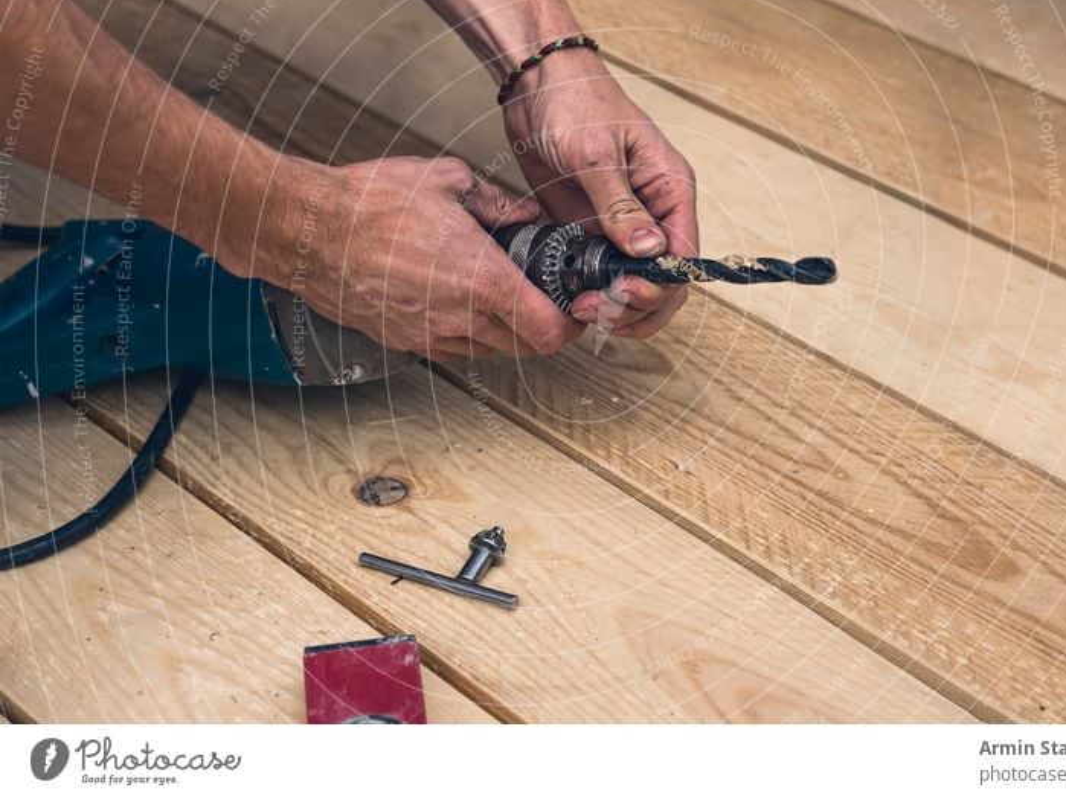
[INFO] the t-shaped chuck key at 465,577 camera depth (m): 1.137
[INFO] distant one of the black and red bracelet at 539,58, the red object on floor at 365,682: black and red bracelet
